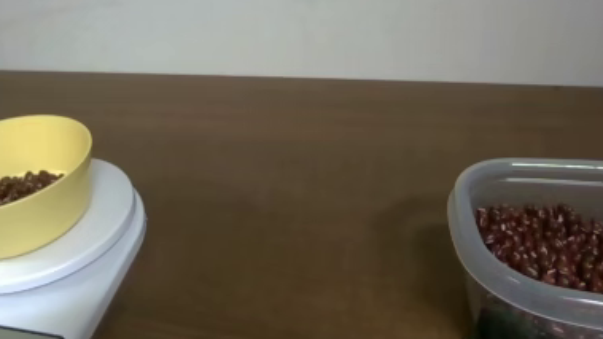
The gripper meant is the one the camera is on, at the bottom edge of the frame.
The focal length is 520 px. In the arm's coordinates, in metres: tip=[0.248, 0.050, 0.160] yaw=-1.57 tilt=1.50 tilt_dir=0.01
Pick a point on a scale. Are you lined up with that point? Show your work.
Scale: at (67, 282)
Spot straight below the gripper: below the image
Error right in the image: about -0.113 m
Error up in the image: about 0.167 m
Image right, in the arm's axes = (cos(yaw), sin(yaw)) = (cos(-1.57), sin(-1.57)) = (0.001, -1.000)
Image up, in the arm's axes = (-sin(yaw), cos(yaw)) = (1.000, 0.001)
Move = error right * image right + error up * image up = -0.113 * (0.001, -1.000) + 0.167 * (1.000, 0.001) = (0.167, 0.113) m
Target = tip + move = (0.248, 0.050) + (0.167, 0.113) = (0.415, 0.163) m
Length of the move = sqrt(0.167^2 + 0.113^2) = 0.202 m
Lined up (within 0.02 m)? 0.202 >= 0.02, so no
